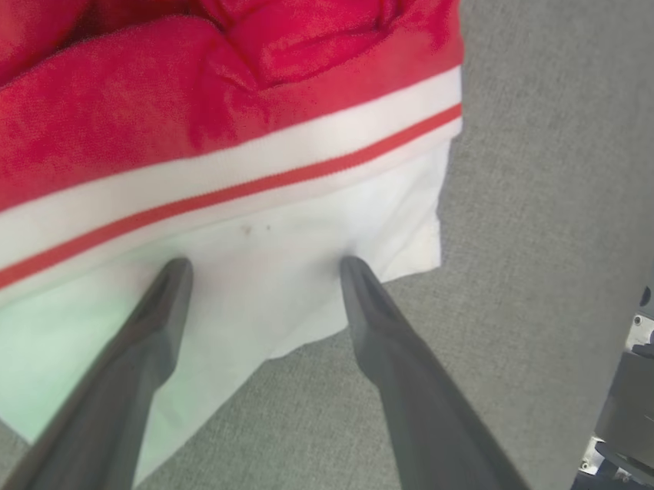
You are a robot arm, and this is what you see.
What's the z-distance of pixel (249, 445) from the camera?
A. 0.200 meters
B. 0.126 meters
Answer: B
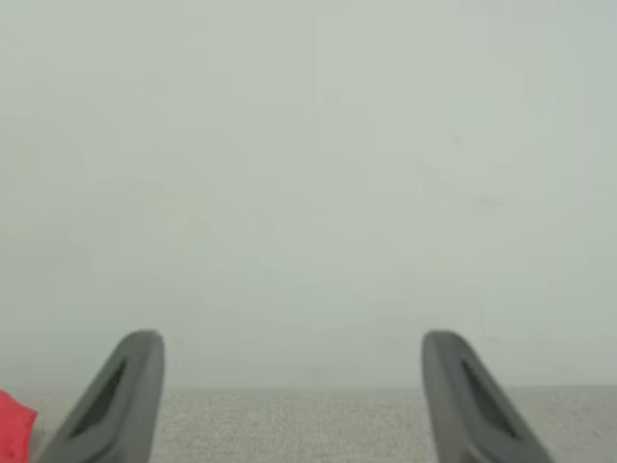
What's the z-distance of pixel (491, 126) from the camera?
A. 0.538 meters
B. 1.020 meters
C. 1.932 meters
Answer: A
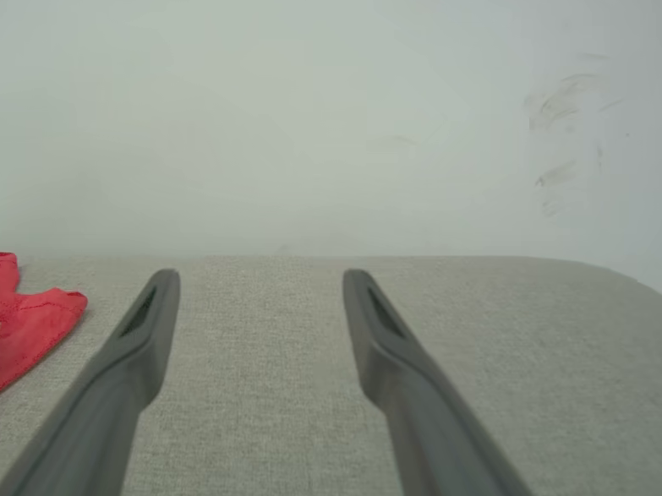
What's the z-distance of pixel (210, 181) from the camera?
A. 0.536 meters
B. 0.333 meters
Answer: A
